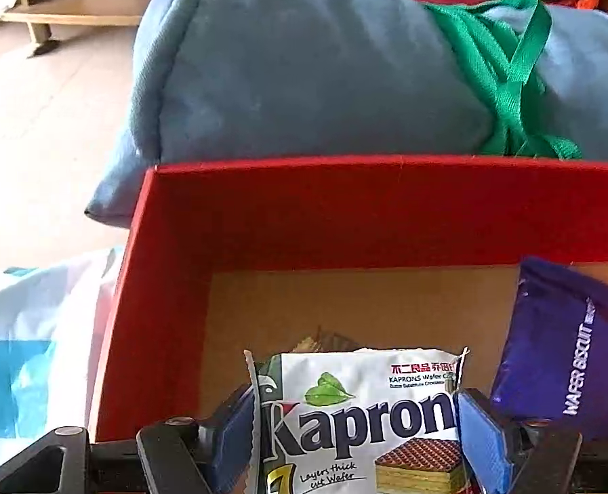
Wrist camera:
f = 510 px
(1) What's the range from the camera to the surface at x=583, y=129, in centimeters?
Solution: Approx. 27.0 centimeters.
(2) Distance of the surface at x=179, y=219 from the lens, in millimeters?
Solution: Approx. 235 millimeters.
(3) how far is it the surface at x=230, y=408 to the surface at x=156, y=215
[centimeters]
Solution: Approx. 11.6 centimeters.
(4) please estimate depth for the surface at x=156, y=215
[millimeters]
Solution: Approx. 215 millimeters.
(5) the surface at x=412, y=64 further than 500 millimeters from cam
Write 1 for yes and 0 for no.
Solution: 0
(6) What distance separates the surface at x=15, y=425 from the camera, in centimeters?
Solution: Approx. 21.7 centimeters.
